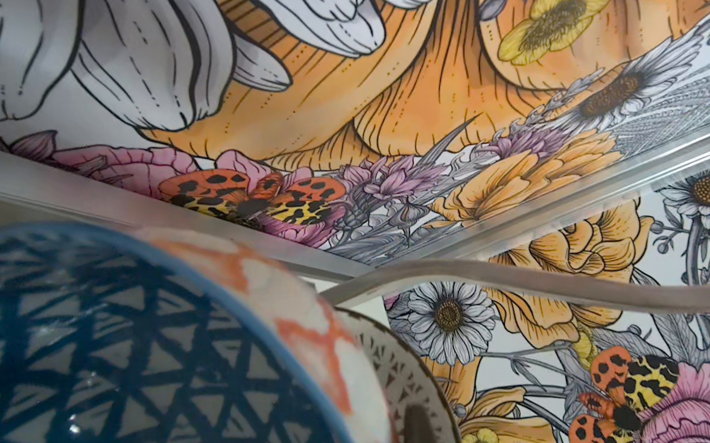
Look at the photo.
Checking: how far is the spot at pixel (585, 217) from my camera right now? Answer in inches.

20.2 inches from the camera.

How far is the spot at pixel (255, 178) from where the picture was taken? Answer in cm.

28.7 centimetres from the camera.

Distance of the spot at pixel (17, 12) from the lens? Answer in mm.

Estimated at 146 millimetres.

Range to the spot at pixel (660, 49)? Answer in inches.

Roughly 10.8 inches from the viewpoint.

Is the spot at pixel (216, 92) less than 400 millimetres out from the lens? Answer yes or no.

yes

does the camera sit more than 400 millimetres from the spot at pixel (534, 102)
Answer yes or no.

no

